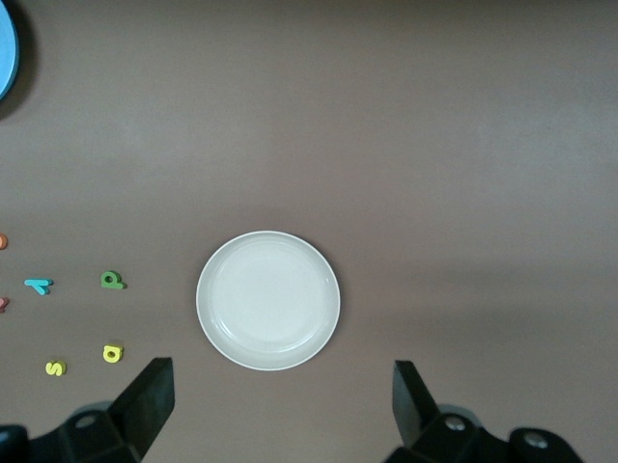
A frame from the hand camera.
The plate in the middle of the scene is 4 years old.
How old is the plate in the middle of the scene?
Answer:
The plate is 4 years old.
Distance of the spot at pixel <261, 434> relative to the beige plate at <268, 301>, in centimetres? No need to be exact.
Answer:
21
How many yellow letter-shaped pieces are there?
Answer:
Two yellow pieces
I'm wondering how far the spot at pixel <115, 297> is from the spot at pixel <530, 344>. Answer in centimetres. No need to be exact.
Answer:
61
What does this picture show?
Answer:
A plain white round plate lies on a grey-brown surface with small colourful letter-shaped pieces to its left, part of a blue object in the top left corner, and black gripper parts along the bottom edge.
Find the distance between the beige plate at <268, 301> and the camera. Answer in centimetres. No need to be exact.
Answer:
53
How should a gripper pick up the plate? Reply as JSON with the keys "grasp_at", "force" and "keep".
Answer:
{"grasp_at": "rim", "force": "gentle but firm", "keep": "level"}
